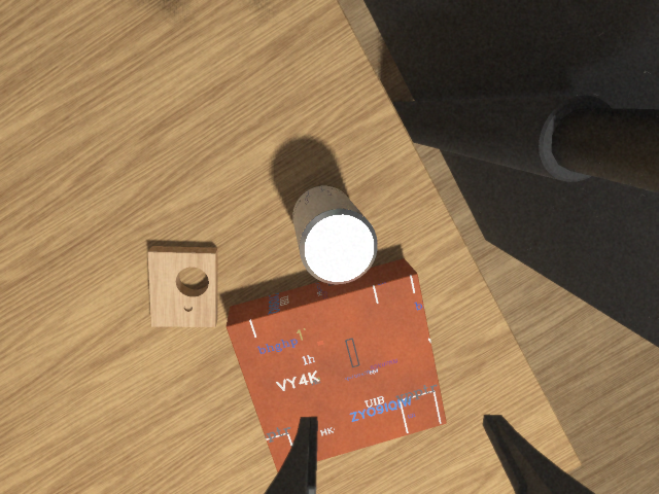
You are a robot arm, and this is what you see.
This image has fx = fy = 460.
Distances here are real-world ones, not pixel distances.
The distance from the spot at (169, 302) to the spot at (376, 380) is 23.8 cm.
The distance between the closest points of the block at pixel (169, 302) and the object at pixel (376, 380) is 1.3 cm.
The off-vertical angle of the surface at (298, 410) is 90 degrees.
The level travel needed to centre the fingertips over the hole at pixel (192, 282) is 14.7 cm.
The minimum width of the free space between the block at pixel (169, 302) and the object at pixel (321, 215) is 8.5 cm.
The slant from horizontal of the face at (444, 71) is 90 degrees.
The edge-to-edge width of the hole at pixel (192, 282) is 3.3 cm.
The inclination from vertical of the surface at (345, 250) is 90 degrees.
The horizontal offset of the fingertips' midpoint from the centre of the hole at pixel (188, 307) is 16.9 cm.
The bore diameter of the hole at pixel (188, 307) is 0.9 cm.
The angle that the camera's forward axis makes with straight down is 18 degrees.
